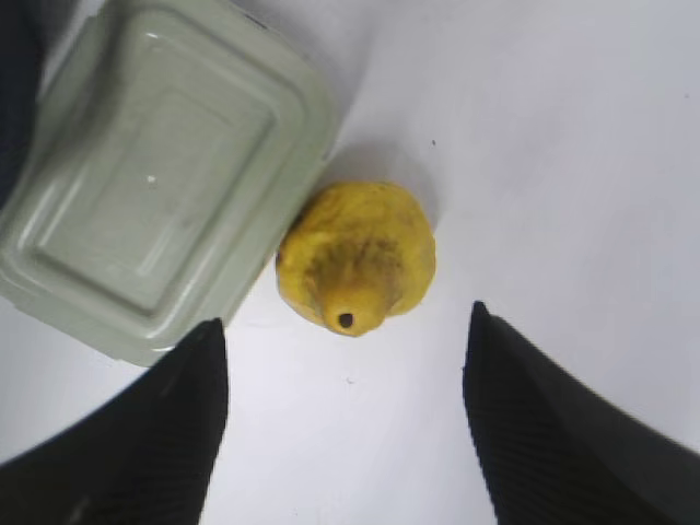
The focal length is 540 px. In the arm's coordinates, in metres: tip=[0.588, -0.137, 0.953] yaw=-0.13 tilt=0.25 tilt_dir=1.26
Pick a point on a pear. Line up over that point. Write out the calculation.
Pear: at (356, 256)
Spot straight below the gripper: (333, 271)
Offset right in the picture ≈ 0.010 m
Offset up in the picture ≈ 0.004 m
Picture right, in the arm's axes = (cos(yaw), sin(yaw)) = (cos(-0.13), sin(-0.13)) = (0.992, -0.130)
Picture up, in the arm's axes = (-sin(yaw), cos(yaw)) = (0.130, 0.992)
Move = offset right · picture right + offset up · picture up = 0.010 · (0.992, -0.130) + 0.004 · (0.130, 0.992) = (0.010, 0.003) m
Goal = tip + move = (0.588, -0.137) + (0.010, 0.003) = (0.598, -0.134) m
Length of the move = √(0.010² + 0.003²) = 0.010 m
Lined up to begin with (within 0.02 m)? 0.010 < 0.02, so yes
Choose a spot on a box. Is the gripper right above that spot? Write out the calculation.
Box: at (153, 185)
Spot straight below the gripper: (333, 271)
Offset right in the picture ≈ -0.070 m
Offset up in the picture ≈ 0.031 m
Picture right, in the arm's axes = (cos(yaw), sin(yaw)) = (cos(-0.13), sin(-0.13)) = (0.992, -0.130)
Picture up, in the arm's axes = (-sin(yaw), cos(yaw)) = (0.130, 0.992)
Move = offset right · picture right + offset up · picture up = -0.070 · (0.992, -0.130) + 0.031 · (0.130, 0.992) = (-0.065, 0.040) m
Goal = tip + move = (0.588, -0.137) + (-0.065, 0.040) = (0.523, -0.097) m
Length of the move = √((-0.065)² + 0.040²) = 0.076 m
Lined up (within 0.02 m)? 0.076 ≥ 0.02, so no
